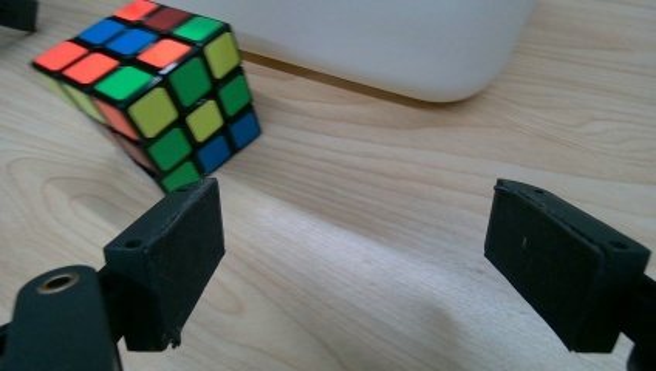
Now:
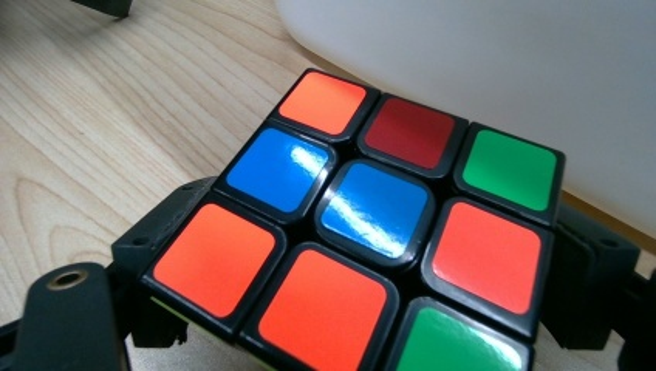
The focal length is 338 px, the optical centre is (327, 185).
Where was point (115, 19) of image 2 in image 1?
[27, 34]
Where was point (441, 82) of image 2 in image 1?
[227, 20]
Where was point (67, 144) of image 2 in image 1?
out of view
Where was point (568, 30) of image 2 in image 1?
out of view
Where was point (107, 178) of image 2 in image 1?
[29, 121]
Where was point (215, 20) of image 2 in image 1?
hidden
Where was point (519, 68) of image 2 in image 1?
out of view
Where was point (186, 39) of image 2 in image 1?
hidden
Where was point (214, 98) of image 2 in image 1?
hidden
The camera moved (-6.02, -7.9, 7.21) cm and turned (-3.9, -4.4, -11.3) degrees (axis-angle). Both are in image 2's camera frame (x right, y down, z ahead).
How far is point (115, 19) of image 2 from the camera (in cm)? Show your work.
In image 1: (27, 34)
Lens distortion: small
Corrected for the turn = (27, 34) rotated by (3.9, 4.4, 11.3) degrees = (96, -37)
Disparity in y = -37 - 19 = -56 px
Pixels from centre = -37 - 185 = -222 px
Depth = (focal length × move down - pixels from centre × move ahead) / disparity = (338 × (-7.9) - (-222) × 7.21) / (-56) = (-2670.2 - (-1600.62)) / (-56) = -1069.58 / (-56) = 19.1 cm
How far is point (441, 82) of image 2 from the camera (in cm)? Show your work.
In image 1: (227, 20)
Lens distortion: small
Corrected for the turn = (227, 20) rotated by (3.9, 4.4, 11.3) degrees = (288, -21)
Disparity in x = 288 - 441 = -153 px
Pixels from centre = 288 - 327 = -39 px
Depth = (focal length × move right - pixels from centre × move ahead) / disparity = (338 × (-6.02) - (-39) × 7.21) / (-153) = (-2034.76 - (-281.19)) / (-153) = -1753.57 / (-153) = 11.5 cm
